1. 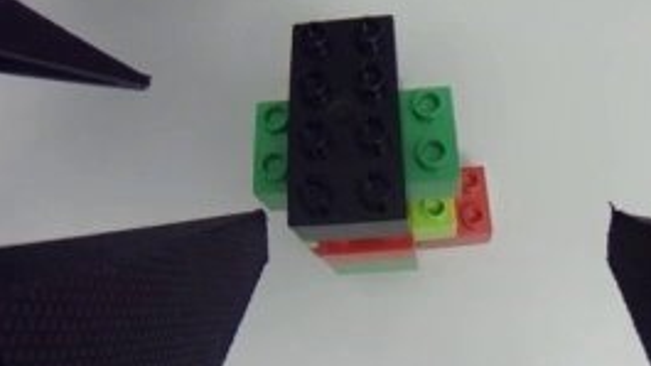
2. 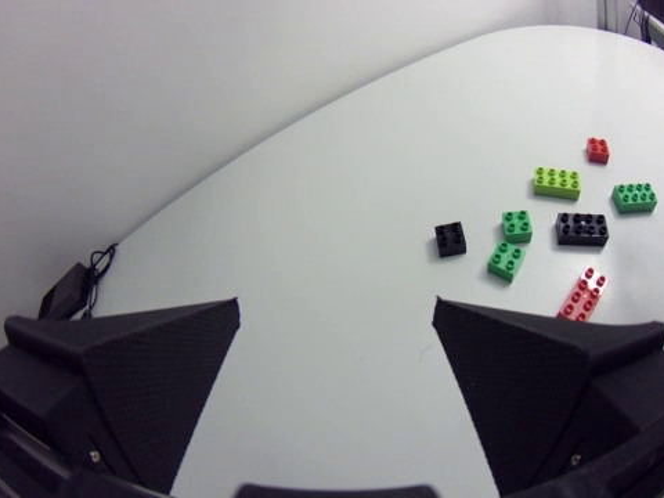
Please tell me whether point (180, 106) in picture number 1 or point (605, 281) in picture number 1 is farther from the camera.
Point (180, 106) in picture number 1.
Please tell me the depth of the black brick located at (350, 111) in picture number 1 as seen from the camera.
152 millimetres.
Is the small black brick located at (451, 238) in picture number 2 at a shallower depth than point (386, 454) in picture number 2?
Nope.
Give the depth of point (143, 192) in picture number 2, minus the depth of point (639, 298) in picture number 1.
553 millimetres.
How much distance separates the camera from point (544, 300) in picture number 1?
232 millimetres.
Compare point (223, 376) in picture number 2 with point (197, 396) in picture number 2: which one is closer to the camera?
Point (197, 396) in picture number 2.
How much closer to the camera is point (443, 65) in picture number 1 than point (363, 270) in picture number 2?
93 millimetres.
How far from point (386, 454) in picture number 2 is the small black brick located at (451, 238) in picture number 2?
233 millimetres.
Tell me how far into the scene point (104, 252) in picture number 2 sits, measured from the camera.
666 millimetres.
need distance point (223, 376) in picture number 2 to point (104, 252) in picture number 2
571 millimetres.
